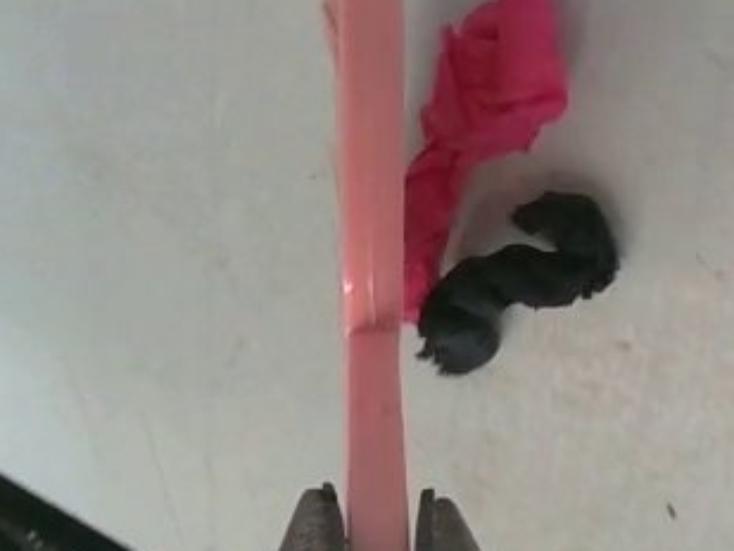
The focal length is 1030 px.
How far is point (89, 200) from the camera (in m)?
0.371
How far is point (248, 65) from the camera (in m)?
0.306
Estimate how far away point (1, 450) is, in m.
0.474
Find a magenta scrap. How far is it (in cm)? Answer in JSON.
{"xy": [485, 89], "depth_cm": 25.0}
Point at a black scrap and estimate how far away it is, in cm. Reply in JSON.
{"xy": [523, 283], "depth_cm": 26.4}
